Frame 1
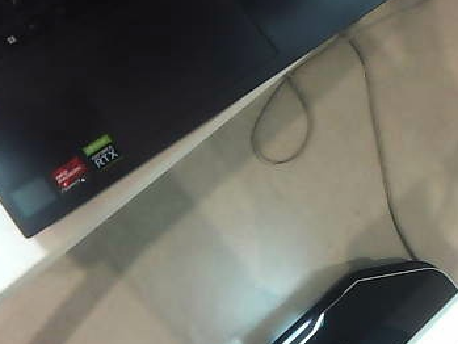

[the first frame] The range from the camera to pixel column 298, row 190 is 47 inches.
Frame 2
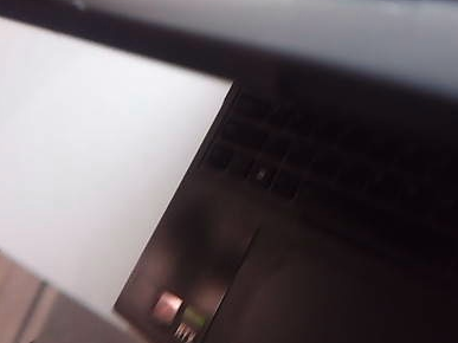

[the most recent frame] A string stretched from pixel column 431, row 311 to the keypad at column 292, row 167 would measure 4 inches.
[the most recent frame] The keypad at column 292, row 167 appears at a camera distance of 12 inches.
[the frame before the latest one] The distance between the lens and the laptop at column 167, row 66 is 16 inches.
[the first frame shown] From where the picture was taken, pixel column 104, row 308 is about 44 inches away.
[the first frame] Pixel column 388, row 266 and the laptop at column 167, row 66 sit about 34 inches from each other.
